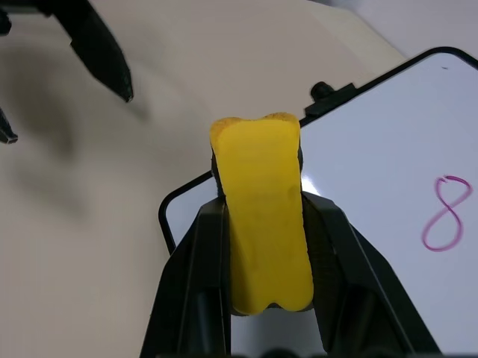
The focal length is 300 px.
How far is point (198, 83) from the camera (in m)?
0.287
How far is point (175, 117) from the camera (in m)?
0.257
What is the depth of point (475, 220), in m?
0.129
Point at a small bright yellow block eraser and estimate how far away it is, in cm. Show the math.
Pixel: (256, 151)
Opposite edges: (254, 120), (269, 304)
Apparent size = √((269 − 254)² + (304 − 120)²) = 185 px
Physical size ≈ 5.5 cm
Distance from the camera = focal length × physical size ÷ apparent size = 300 × 5.5 ÷ 185 = 8.9 cm
